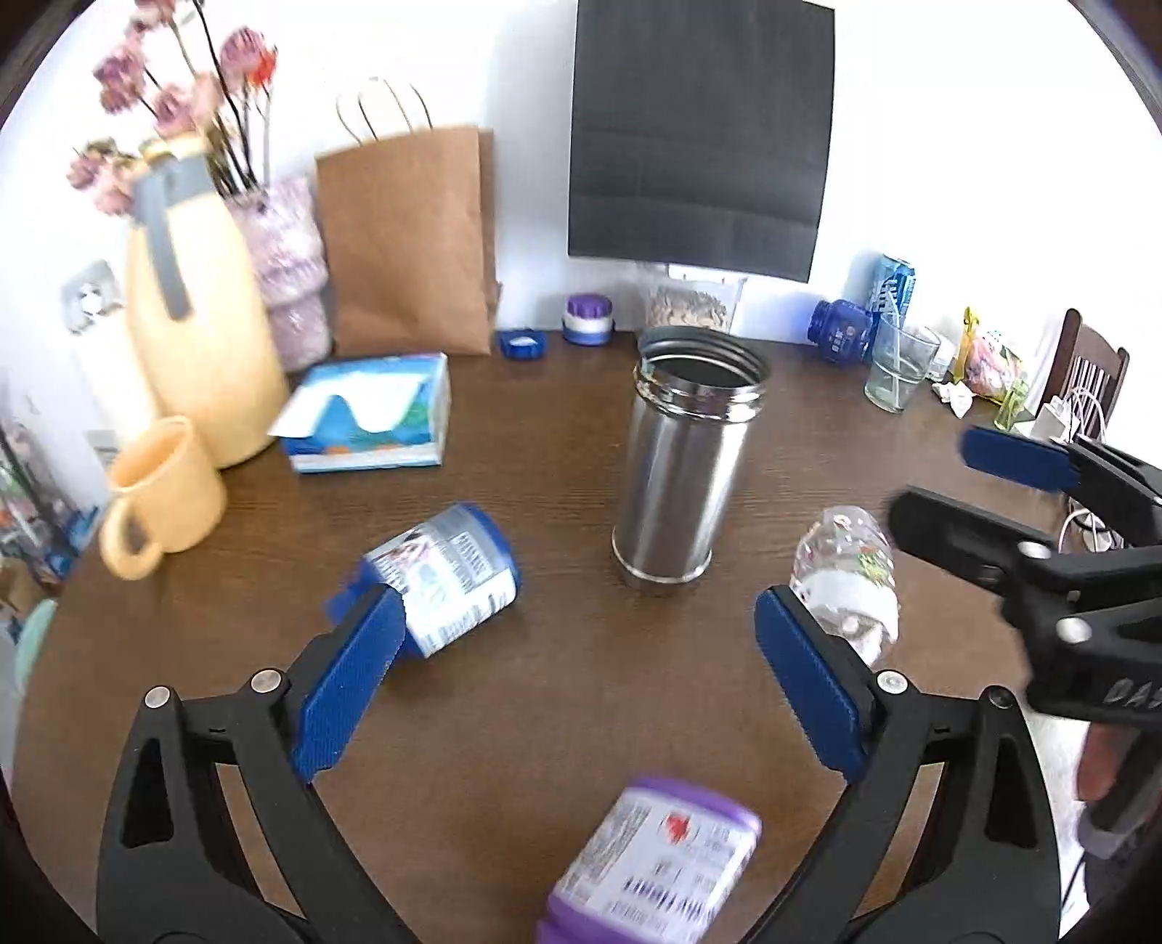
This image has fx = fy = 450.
**Which side edge of the image does the steel cup located at (683, 465) fail to be nearer to than the blue-capped jar located at (444, 574), left or right?
A) right
B) left**
B) left

**To touch the blue-capped jar located at (444, 574) and then the steel cup located at (683, 465), should the gripper travel to the right or left?
A) right
B) left**
A) right

